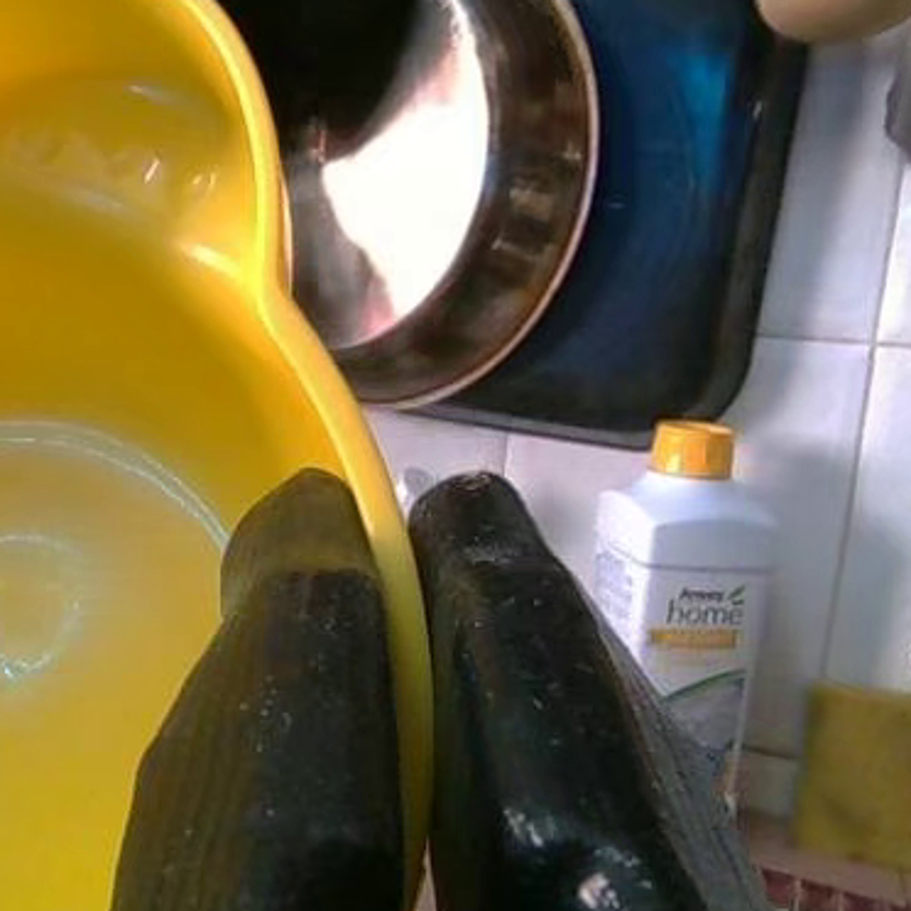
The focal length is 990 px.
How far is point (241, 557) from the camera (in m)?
0.080
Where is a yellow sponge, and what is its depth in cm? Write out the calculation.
Position in the image: (875, 745)
Edge pixels: (860, 860), (882, 692)
Size in the image = sqrt((882 - 860)^2 + (860 - 692)^2) = 169 px
Actual size ≈ 9.3 cm
Distance from the camera = focal length * actual size / size in the image = 990 * 9.3 / 169 = 54.5 cm
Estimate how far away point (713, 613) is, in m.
0.495
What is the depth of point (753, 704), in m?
0.576
